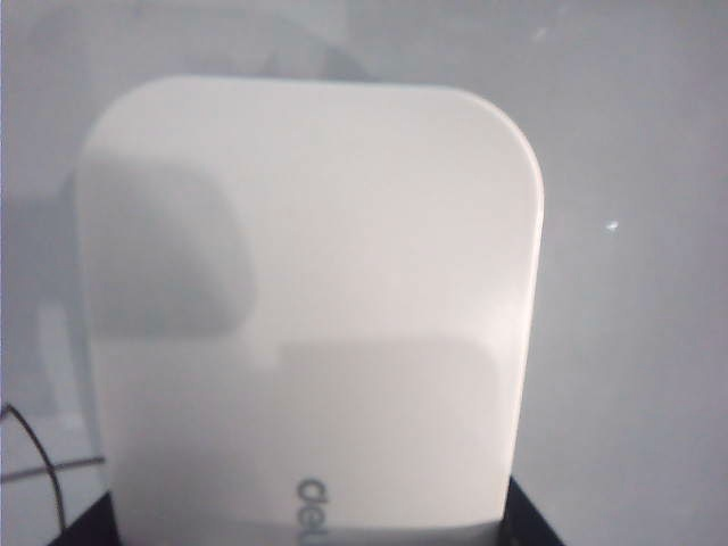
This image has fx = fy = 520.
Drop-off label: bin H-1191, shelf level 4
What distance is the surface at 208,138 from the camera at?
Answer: 0.063 m.
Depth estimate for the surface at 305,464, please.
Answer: 0.073 m or so.
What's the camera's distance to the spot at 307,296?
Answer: Maybe 0.068 m.
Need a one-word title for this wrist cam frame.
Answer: Closeup
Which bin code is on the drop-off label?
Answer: Bin H-1191
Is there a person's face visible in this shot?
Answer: No, there's no face in view.
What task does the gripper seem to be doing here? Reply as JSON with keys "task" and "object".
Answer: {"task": "grasping or holding an item", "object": "white rounded-corner item"}
